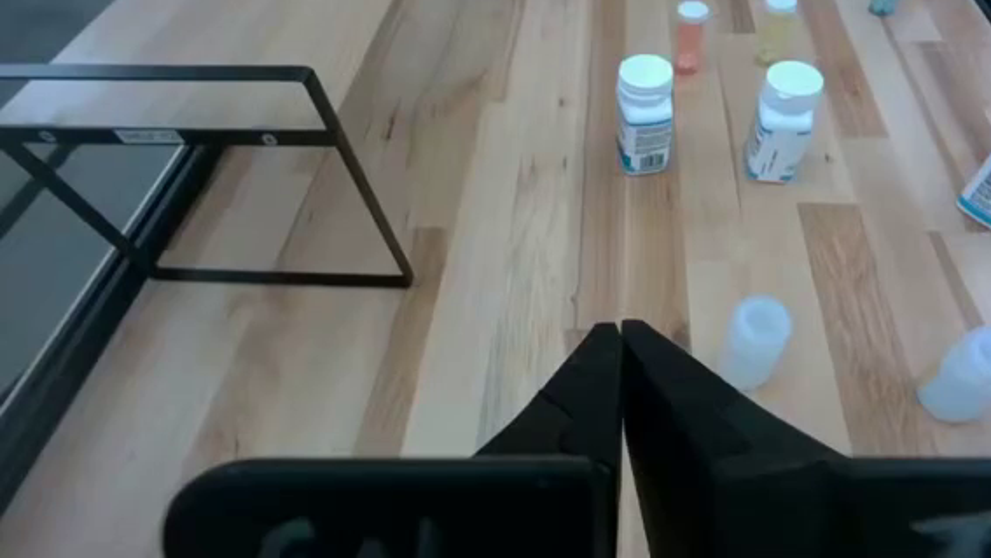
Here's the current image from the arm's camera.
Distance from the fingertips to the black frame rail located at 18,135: 37.3 centimetres.
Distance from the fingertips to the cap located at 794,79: 34.8 centimetres.
